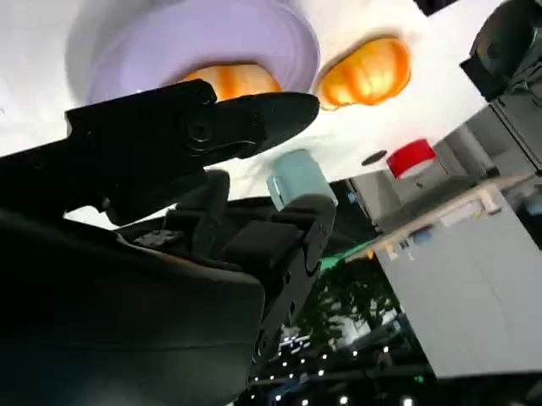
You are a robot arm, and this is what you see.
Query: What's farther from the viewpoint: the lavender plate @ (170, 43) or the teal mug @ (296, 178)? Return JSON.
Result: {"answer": "teal mug"}
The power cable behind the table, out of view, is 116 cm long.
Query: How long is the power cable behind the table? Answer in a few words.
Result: 116 cm
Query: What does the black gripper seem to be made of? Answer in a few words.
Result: Black plastic, by the look of it
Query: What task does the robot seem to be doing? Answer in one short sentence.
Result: The robot seems to be moving bread rolls onto or off a plate.
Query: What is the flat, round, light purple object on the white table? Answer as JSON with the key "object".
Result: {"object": "plate"}
